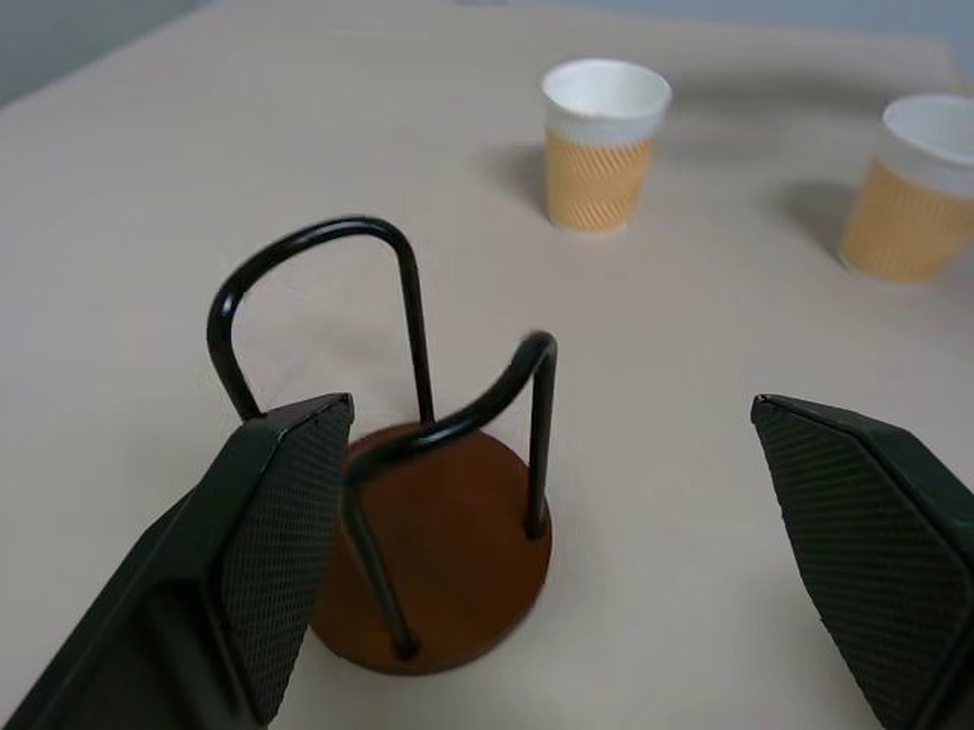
So how long's the cup seen at <594, 128>?
A. 156 mm
B. 243 mm
C. 100 mm
D. 64 mm
=> C
What width must the gripper clear to close on the cup seen at <594, 128>?
A. 89 mm
B. 134 mm
C. 39 mm
D. 59 mm
=> D
depth of the cup seen at <594, 128>
A. 316 mm
B. 631 mm
=> A
